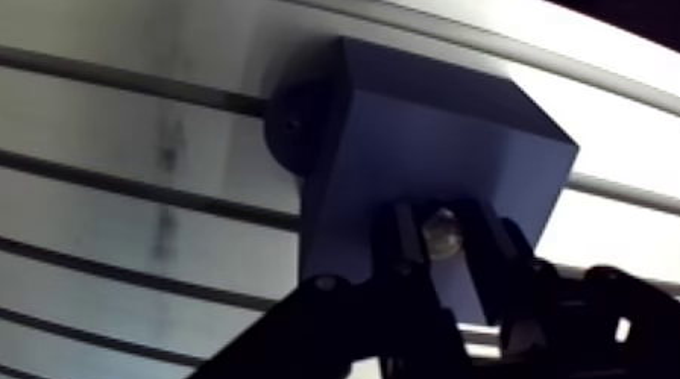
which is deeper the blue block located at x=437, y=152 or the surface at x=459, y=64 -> Farther: the surface at x=459, y=64
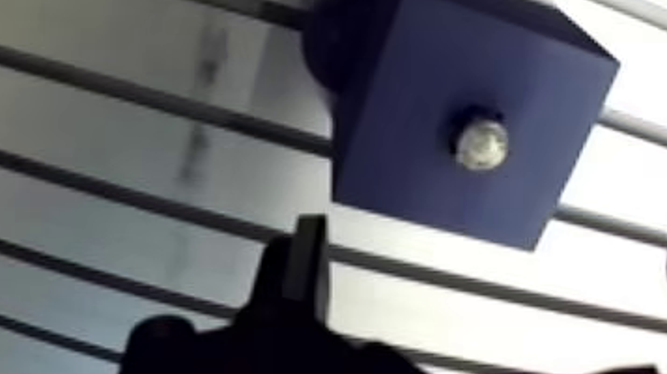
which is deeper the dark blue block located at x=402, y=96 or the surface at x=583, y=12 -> Farther: the surface at x=583, y=12
